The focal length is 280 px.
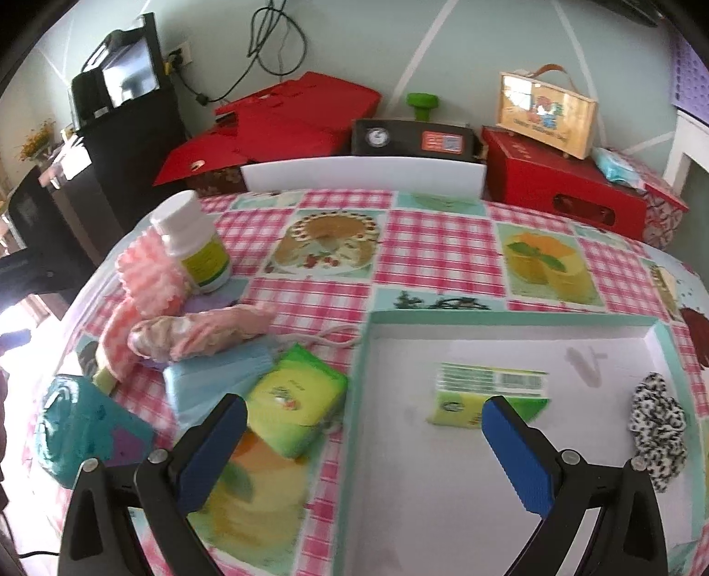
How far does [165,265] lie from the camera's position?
0.24m

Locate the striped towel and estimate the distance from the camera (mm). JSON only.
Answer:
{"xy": [145, 278], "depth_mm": 224}

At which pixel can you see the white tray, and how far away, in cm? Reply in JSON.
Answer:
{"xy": [453, 503], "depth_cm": 12.1}

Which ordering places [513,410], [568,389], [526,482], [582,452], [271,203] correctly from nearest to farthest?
[526,482], [513,410], [582,452], [568,389], [271,203]

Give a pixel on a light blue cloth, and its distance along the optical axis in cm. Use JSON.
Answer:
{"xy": [215, 380], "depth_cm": 15.9}

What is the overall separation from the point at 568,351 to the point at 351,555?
8.57 inches

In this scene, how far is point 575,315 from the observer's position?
0.17 metres

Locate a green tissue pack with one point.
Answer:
(487, 395)

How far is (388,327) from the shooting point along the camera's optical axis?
20.1 cm

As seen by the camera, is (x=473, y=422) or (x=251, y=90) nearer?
(x=473, y=422)

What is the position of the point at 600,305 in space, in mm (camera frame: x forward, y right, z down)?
(206, 250, 11)

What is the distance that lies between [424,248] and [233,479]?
26.8 cm

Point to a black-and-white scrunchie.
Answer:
(657,424)

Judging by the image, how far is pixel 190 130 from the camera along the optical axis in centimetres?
70.1

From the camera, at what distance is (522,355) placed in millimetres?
184

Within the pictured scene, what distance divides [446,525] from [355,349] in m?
0.14

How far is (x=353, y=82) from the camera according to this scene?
55.8 cm

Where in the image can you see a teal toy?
(76,425)

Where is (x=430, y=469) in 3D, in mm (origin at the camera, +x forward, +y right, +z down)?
(139, 45, 108)

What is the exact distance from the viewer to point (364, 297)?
0.25m

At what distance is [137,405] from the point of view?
0.19 m

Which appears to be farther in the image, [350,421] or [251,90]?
[251,90]

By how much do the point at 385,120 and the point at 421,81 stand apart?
308 mm
